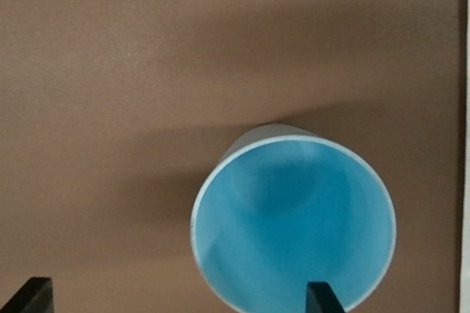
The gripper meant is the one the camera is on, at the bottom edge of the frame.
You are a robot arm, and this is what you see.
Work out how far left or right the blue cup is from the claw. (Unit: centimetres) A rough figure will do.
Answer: right 6
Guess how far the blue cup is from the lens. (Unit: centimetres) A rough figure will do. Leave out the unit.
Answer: 24
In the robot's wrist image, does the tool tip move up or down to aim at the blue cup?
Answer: up
